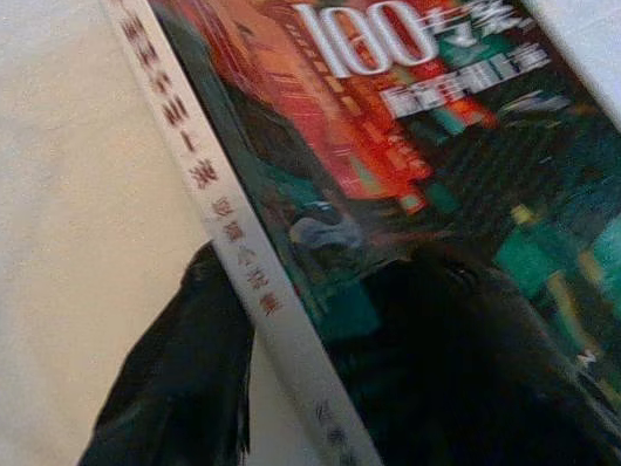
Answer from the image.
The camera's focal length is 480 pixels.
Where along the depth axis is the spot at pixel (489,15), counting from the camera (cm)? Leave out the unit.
13.1
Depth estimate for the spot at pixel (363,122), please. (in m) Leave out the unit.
0.111
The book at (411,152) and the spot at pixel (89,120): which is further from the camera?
spot at pixel (89,120)
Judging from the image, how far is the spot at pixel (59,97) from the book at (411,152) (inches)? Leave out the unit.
4.2
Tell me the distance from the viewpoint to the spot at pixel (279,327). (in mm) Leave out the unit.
68
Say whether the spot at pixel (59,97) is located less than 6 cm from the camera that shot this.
No
